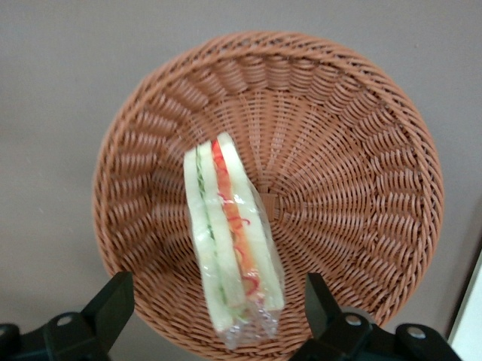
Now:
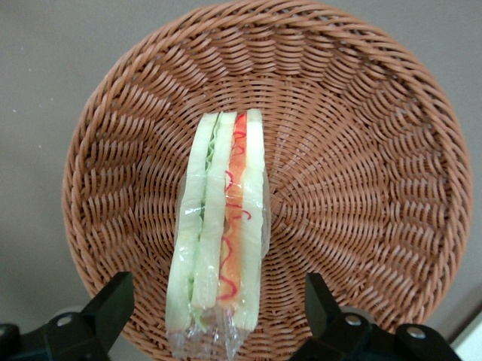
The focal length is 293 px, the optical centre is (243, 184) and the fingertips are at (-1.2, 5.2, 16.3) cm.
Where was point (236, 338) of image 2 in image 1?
[271, 318]
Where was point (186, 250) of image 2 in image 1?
[209, 268]
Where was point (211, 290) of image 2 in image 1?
[239, 291]
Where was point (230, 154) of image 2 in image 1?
[217, 178]
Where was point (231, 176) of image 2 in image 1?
[223, 196]
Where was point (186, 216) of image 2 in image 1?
[200, 241]
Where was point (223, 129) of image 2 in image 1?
[204, 160]
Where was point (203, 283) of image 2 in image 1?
[231, 288]
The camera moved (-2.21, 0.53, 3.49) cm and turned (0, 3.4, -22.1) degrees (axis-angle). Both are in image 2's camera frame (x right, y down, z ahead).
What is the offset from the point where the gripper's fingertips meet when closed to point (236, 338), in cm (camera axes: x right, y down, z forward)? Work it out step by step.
In image 1: (271, 318)
Lens distortion: small
With the camera's turn undone = (271, 318) rotated by (0, -3.4, 22.1) degrees = (202, 316)
Parallax in x = 202 − 236 = -34 px
Pixels from centre = 202 − 243 = -41 px
Depth = (focal length × move right − pixels from centre × move ahead) / parallax = (293 × (-2.21) − (-41) × 3.49) / (-34) = (-647.53 − (-143.09)) / (-34) = -504.44 / (-34) = 14.8 cm
Right of the camera = (x − centre x) × depth / focal length = (236 − 243) × 14.8 / 293 = -0.4 cm
Down from the camera = (y − centre y) × depth / focal length = (338 − 184) × 14.8 / 293 = 7.8 cm
Offset = (right, down, depth) − fingertips = (-0.4, 7.8, 14.8) − (-1.2, 5.2, 16.3) = (0.8, 2.6, -1.5) cm
Between the fingers? no
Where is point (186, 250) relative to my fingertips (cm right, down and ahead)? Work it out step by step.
In image 1: (209, 268)
Lens distortion: small
With the camera's turn undone = (209, 268) rotated by (0, -3.4, 22.1) degrees = (162, 246)
Parallax in x = 162 − 186 = -24 px
Pixels from centre = 162 − 243 = -81 px
Depth = (focal length × move right − pixels from centre × move ahead) / parallax = (293 × (-2.21) − (-81) × 3.49) / (-24) = (-647.53 − (-282.69)) / (-24) = -364.84 / (-24) = 15.2 cm
Right of the camera = (x − centre x) × depth / focal length = (186 − 243) × 15.2 / 293 = -3.0 cm
Down from the camera = (y − centre y) × depth / focal length = (250 − 184) × 15.2 / 293 = 3.4 cm
Offset = (right, down, depth) − fingertips = (-3.0, 3.4, 15.2) − (-1.2, 5.2, 16.3) = (-1.8, -1.8, -1.1) cm
Between the fingers? no
